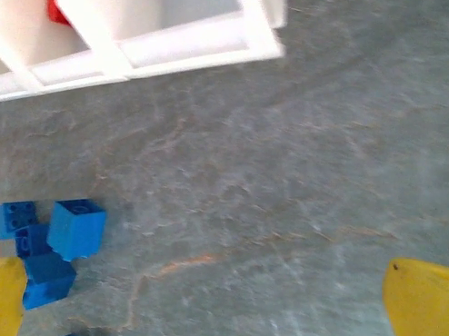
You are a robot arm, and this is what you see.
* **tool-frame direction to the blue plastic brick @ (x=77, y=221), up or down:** down
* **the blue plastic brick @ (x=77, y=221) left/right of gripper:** left
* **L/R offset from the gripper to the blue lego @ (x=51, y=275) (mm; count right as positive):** -136
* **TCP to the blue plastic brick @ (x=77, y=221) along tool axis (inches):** 6
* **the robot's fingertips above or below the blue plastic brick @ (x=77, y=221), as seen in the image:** below
